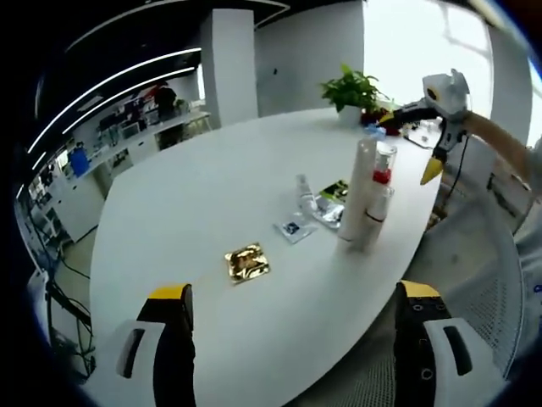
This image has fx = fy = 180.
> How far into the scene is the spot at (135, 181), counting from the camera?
21.8 in.
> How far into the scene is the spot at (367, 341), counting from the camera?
6.6 in.
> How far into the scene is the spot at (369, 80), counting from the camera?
29.2 in.
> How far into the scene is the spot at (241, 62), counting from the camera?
77.4 in.
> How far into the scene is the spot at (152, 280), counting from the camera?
9.3 in.
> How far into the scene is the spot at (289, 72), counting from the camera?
93.8 in.
